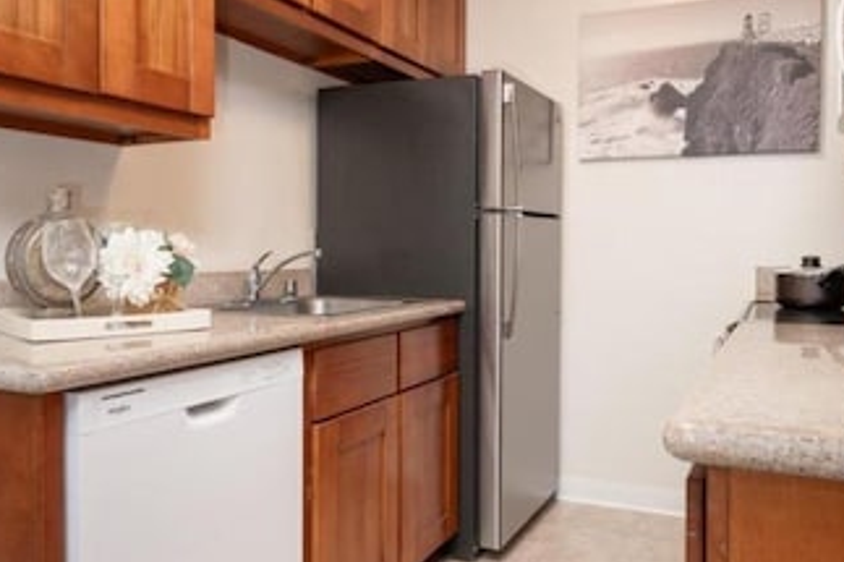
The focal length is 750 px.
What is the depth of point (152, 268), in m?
1.58
